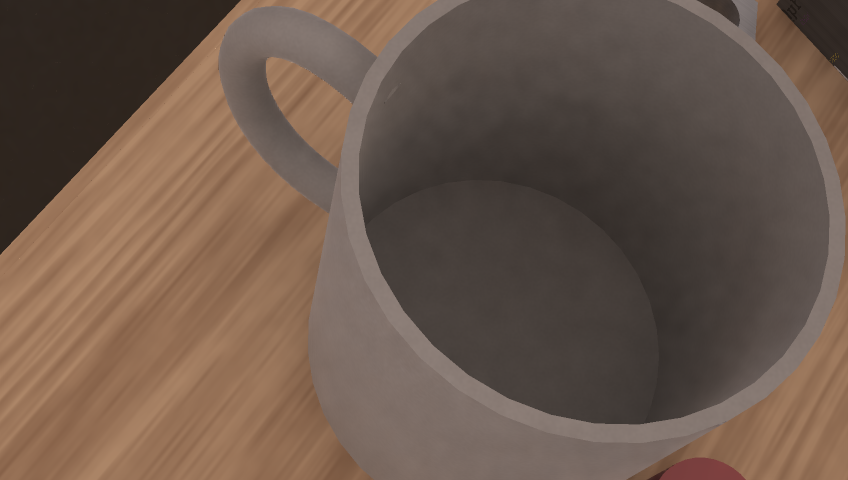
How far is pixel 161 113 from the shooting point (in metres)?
0.300

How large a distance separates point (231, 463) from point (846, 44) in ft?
0.659

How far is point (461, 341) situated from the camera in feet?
0.937

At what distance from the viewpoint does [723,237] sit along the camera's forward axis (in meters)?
0.253

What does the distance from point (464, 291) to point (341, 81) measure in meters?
0.086

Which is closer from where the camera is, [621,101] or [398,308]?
[398,308]

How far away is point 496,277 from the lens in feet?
0.961

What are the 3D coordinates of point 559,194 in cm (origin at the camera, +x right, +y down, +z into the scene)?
(3.5, -1.2, 30.1)

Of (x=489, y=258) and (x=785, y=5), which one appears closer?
(x=489, y=258)

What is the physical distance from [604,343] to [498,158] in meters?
0.053

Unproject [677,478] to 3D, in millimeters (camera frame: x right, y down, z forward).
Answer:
(52, 49, 243)

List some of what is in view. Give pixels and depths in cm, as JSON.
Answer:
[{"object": "mug", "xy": [549, 230], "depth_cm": 30.0}]

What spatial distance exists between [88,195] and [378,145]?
0.087 meters

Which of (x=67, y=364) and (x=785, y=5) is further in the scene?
(x=785, y=5)

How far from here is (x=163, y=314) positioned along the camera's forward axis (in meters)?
0.281

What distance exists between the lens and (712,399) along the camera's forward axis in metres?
0.227

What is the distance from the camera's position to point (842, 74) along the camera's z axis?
1.098ft

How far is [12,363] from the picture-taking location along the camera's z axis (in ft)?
0.891
